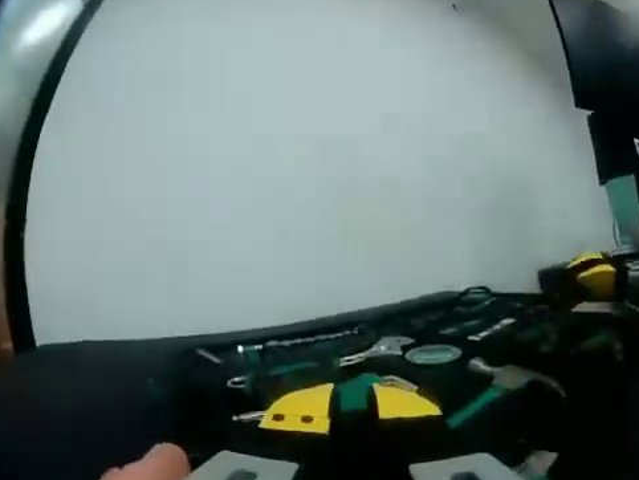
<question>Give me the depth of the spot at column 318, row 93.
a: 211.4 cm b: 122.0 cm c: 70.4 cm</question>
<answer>c</answer>
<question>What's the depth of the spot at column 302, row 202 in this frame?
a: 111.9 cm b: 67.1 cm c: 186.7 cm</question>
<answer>b</answer>
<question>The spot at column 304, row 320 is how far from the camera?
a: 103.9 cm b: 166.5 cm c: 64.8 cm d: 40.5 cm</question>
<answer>c</answer>
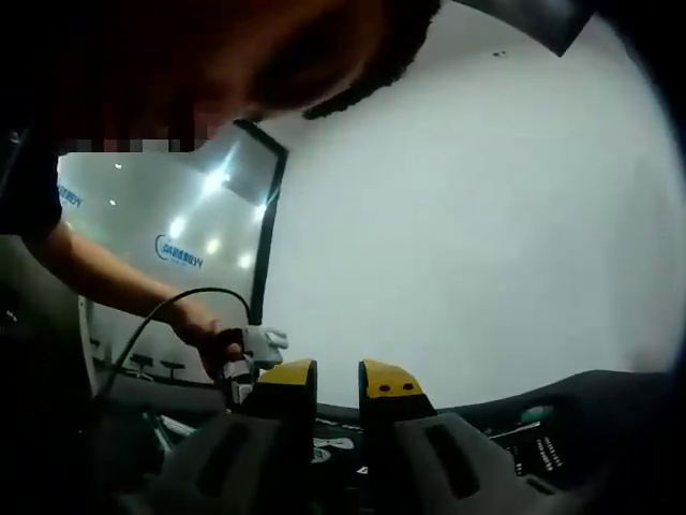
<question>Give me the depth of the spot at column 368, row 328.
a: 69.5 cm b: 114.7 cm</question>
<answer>a</answer>
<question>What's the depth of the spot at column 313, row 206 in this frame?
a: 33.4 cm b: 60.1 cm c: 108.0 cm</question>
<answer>c</answer>
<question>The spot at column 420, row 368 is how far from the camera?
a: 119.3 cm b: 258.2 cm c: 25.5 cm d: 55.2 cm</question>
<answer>d</answer>
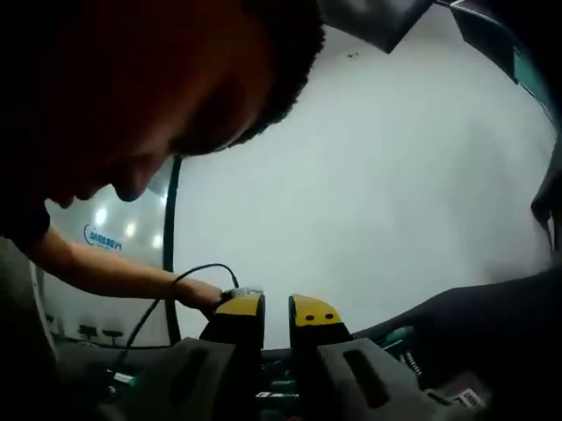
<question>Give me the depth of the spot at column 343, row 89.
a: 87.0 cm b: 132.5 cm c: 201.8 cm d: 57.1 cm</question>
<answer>a</answer>
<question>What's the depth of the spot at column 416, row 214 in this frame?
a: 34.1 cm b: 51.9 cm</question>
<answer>b</answer>
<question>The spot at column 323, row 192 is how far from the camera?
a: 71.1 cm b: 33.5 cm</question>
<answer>a</answer>
